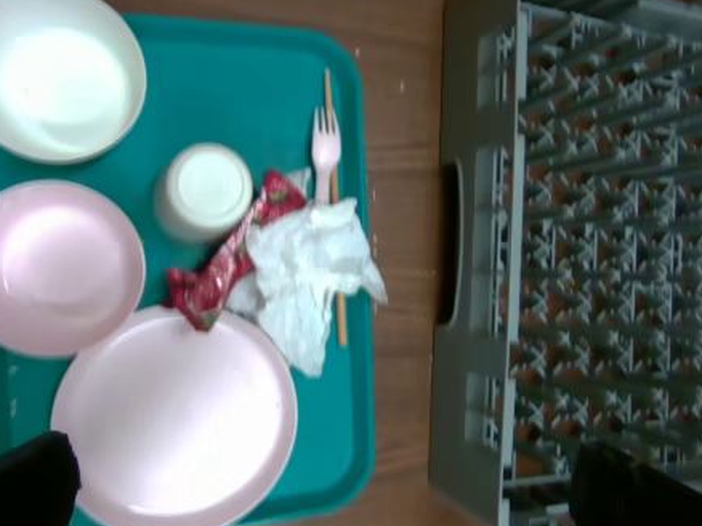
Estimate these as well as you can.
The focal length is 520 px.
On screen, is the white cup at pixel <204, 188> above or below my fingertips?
Above
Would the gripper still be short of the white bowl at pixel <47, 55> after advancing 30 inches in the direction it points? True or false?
False
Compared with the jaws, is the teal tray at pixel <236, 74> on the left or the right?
Left
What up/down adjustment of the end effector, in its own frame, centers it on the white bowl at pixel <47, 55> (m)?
0.050 meters up
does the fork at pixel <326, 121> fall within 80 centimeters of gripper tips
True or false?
True
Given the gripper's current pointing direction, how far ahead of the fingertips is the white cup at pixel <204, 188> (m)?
Approx. 0.263 meters
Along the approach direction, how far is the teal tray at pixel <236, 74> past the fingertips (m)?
Approx. 0.391 meters
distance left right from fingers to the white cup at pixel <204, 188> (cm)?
8.0 centimeters to the left
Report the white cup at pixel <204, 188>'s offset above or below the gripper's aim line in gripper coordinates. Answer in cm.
2.7 centimeters down
